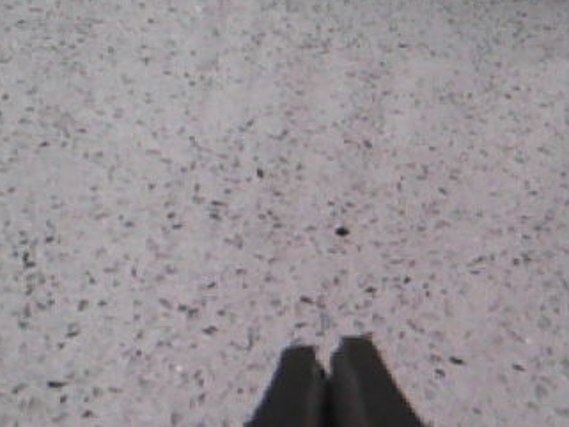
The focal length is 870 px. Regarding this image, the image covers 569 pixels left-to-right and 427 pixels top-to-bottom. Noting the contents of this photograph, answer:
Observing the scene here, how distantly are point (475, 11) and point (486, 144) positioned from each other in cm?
8.2

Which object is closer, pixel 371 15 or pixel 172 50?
pixel 172 50

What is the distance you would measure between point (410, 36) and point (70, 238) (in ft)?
0.466

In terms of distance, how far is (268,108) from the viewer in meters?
0.241

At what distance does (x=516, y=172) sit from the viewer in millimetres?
234

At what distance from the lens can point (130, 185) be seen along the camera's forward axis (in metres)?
0.210

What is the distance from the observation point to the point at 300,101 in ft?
0.808

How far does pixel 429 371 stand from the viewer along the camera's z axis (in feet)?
0.584

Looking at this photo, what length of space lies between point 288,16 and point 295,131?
0.065m

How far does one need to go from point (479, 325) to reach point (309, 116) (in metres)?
0.082

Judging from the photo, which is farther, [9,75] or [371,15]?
[371,15]

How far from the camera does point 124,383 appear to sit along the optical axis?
0.167 metres

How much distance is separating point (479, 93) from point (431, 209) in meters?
0.063

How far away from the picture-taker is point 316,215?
210 millimetres

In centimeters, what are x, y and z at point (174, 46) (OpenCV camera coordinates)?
(-3.3, -5.0, 26.0)

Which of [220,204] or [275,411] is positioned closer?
[275,411]

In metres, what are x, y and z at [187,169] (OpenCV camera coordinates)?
(-0.024, -0.011, 0.217)

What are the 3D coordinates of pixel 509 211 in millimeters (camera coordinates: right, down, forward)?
(58, 0, 220)

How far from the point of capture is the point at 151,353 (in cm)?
17.3

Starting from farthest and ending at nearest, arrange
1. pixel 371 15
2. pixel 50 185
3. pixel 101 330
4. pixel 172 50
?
pixel 371 15 → pixel 172 50 → pixel 50 185 → pixel 101 330

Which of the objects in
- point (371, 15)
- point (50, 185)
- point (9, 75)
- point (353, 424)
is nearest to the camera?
point (353, 424)

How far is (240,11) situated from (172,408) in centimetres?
15.5

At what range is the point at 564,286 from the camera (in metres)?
0.202
